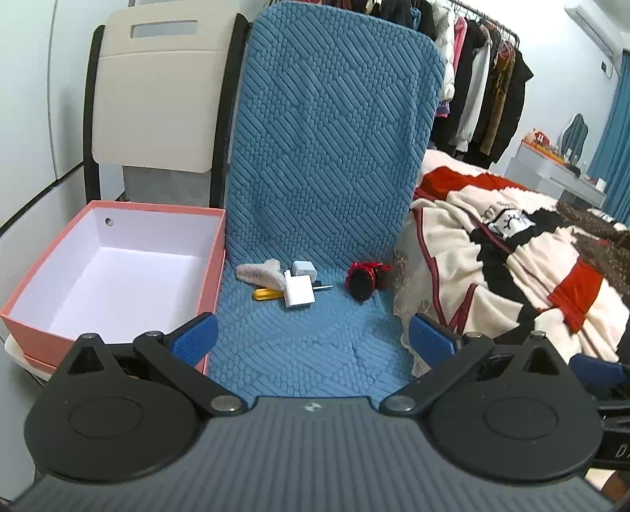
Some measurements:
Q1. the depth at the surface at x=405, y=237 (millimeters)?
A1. 607

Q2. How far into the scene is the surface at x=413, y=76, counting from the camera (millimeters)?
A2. 456

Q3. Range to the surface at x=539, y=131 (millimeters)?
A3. 1710

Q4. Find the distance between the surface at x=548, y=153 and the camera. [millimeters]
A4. 1614

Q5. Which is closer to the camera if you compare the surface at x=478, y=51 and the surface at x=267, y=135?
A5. surface at x=267, y=135

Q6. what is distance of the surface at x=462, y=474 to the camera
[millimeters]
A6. 36

